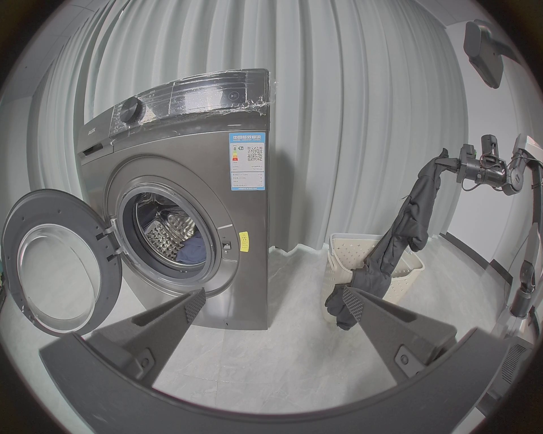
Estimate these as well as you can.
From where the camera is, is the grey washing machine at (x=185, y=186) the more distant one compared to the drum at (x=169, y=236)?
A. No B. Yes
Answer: A
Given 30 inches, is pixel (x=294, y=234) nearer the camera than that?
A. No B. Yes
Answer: A
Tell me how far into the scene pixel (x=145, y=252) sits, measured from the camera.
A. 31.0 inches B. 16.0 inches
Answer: B
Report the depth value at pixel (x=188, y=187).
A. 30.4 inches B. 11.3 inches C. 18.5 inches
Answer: B
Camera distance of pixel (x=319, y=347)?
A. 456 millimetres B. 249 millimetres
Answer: A
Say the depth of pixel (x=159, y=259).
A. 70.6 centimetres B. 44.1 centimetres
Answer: B
